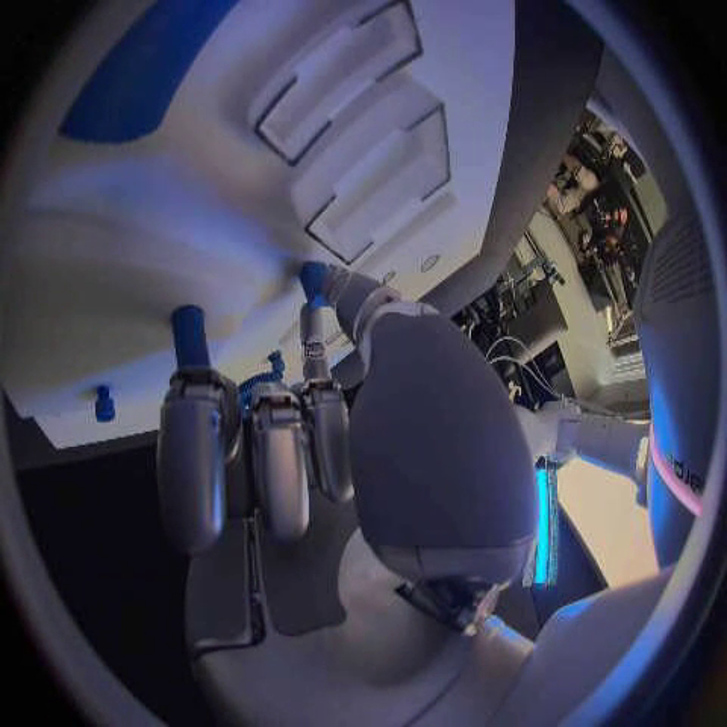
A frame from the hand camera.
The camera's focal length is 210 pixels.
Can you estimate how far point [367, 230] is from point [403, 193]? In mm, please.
25 mm
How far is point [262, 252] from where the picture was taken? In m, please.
0.088 m
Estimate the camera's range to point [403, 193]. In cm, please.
8.9 cm
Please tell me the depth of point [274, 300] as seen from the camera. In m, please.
0.127 m
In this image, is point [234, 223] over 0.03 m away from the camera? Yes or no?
yes
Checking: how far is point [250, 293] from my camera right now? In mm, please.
106 mm
